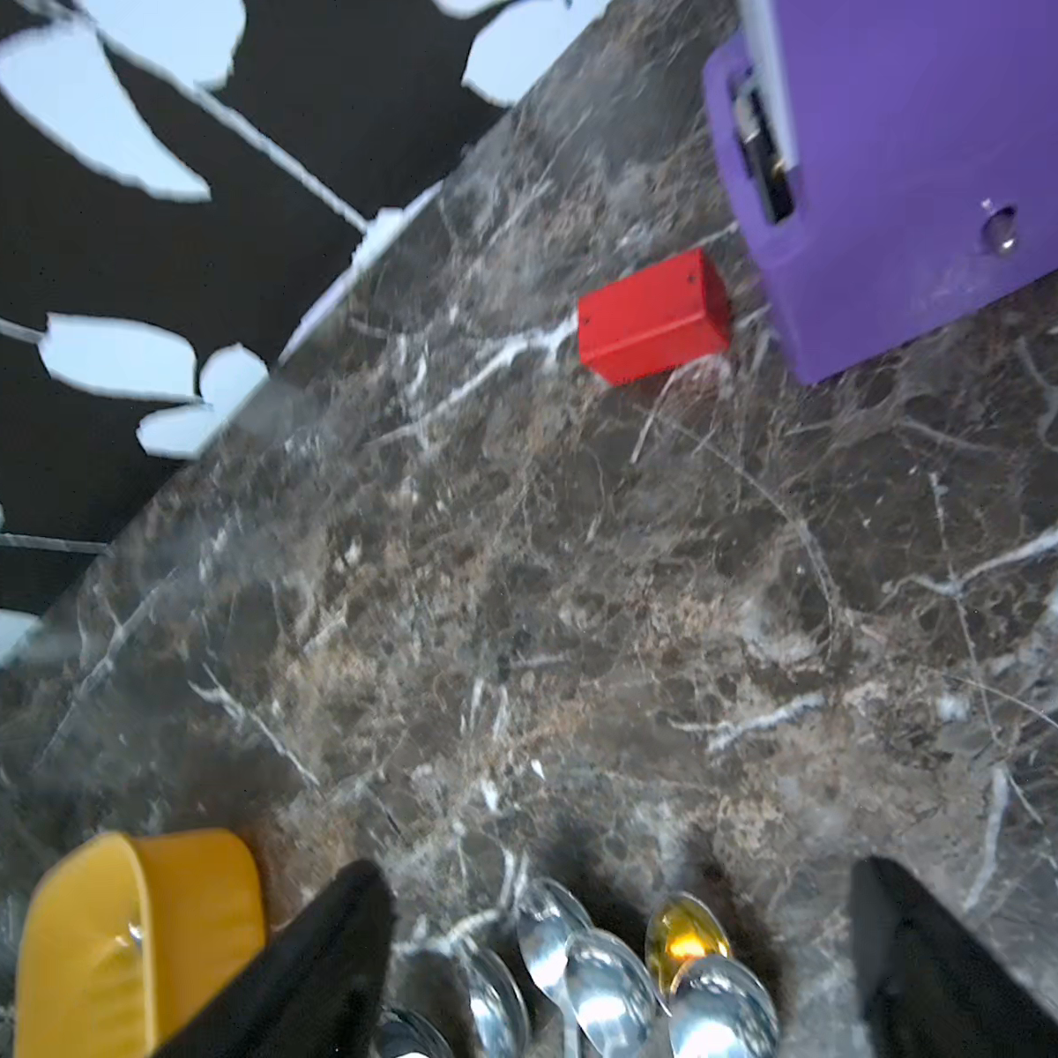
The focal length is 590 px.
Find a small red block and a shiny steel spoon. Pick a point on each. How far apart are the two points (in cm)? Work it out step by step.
Small red block: at (655, 321), depth ≈ 23.6 cm
Shiny steel spoon: at (614, 1001), depth ≈ 21.7 cm
Gap across the image ≈ 23.9 cm
Depth gap = 23.6 - 21.7 = 1.9 cm
Total distance = √(gap across the image² + depth gap²) = √(23.9² + 1.9²) = 24.0 cm
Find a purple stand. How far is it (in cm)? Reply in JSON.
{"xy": [961, 108], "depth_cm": 13.9}
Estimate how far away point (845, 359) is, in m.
0.22
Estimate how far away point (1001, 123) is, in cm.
14.3
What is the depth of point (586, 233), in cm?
30.0
